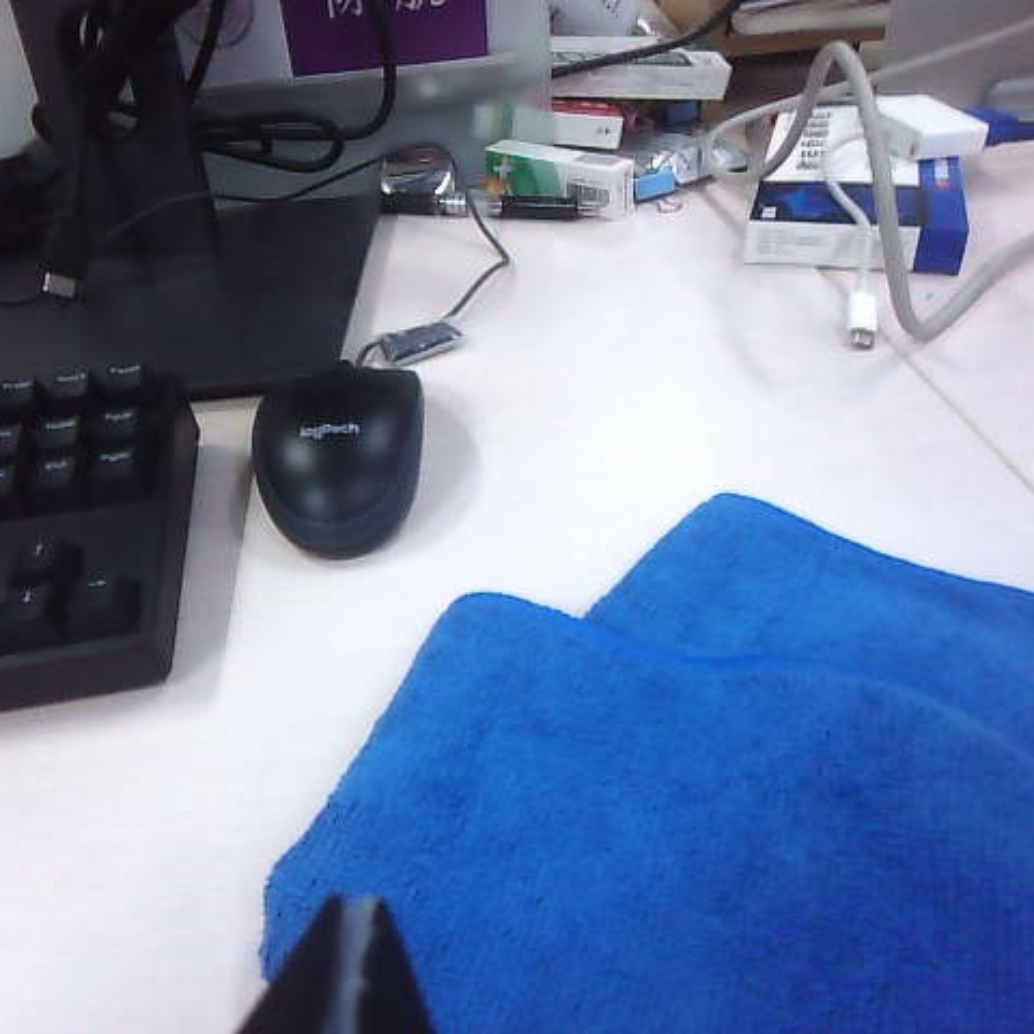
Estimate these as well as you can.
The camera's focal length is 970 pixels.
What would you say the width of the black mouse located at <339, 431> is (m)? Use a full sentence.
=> The estimated width of the black mouse located at <339, 431> is 0.057 m.
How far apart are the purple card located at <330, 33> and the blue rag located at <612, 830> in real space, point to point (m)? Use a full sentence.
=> The direct distance between the purple card located at <330, 33> and the blue rag located at <612, 830> works out to 0.476 m.
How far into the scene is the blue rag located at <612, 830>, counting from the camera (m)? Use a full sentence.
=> The estimated depth of the blue rag located at <612, 830> from the camera is 0.217 m.
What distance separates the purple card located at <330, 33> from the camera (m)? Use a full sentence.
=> From the look of it, the purple card located at <330, 33> is 0.539 m from the camera.
